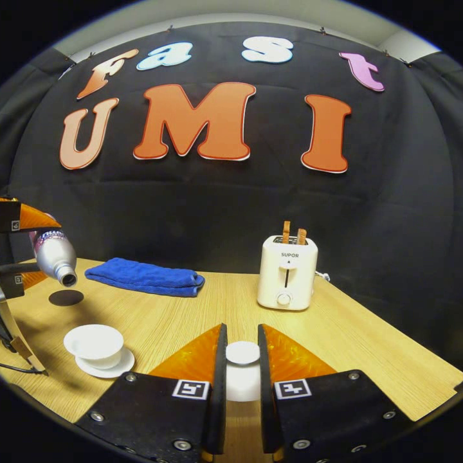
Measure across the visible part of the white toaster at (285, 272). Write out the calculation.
Actual size ≈ 12.5 cm
Edge pixels: (260, 270), (315, 275)
Size in pixels = √((315 − 260)² + (275 − 270)²) = 55 px
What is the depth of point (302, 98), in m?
0.516
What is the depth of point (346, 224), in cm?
63.0
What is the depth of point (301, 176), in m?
0.600
